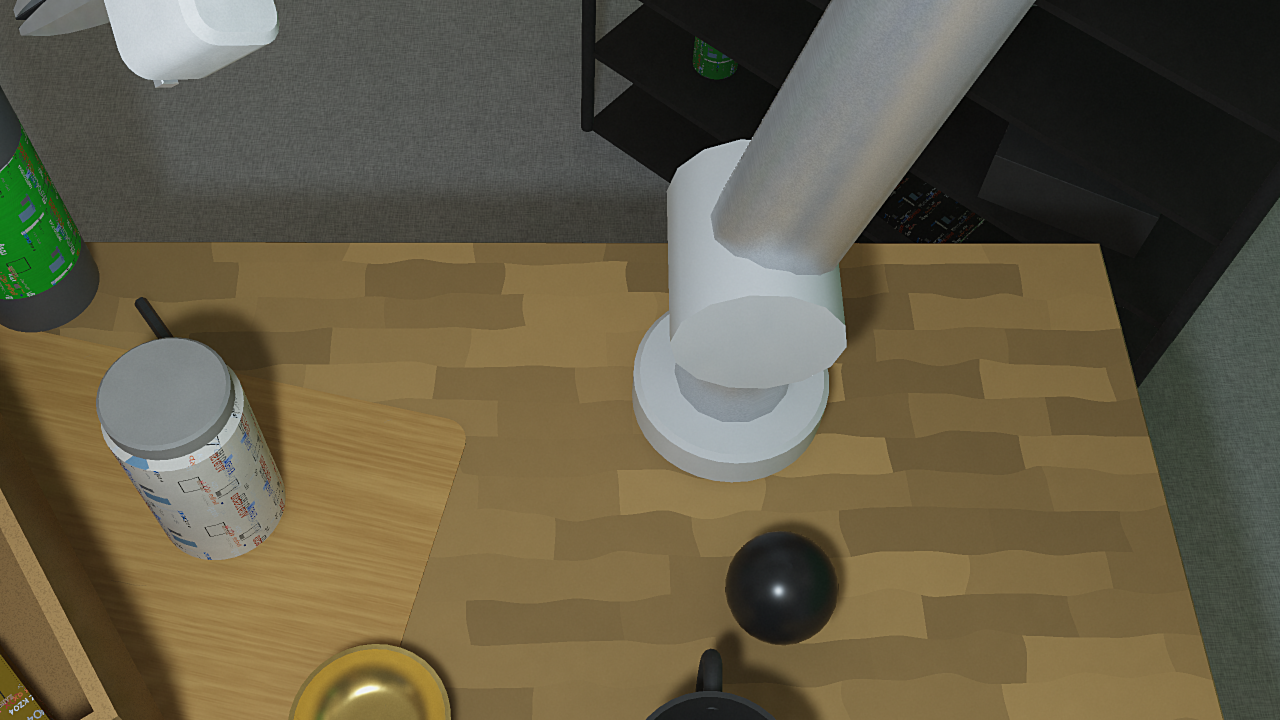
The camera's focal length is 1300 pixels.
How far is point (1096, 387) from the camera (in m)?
0.89
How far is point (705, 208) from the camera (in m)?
0.72
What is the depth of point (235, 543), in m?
0.78
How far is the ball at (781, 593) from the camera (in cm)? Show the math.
True size ~ 6.4 cm
Edges: (781, 531), (781, 644)
Size in pixels = 644 - 531 = 113 px
Depth = focal length * true size / size in pixels = 1300 * 6.4 / 113 = 73.6 cm
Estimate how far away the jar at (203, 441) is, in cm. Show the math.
True size ~ 7.3 cm
Edges: (135, 486), (251, 410)
Size in pixels = sqrt((251 - 135)**2 + (486 - 410)**2) = 139 px
Depth = focal length * true size / size in pixels = 1300 * 7.3 / 139 = 68.3 cm
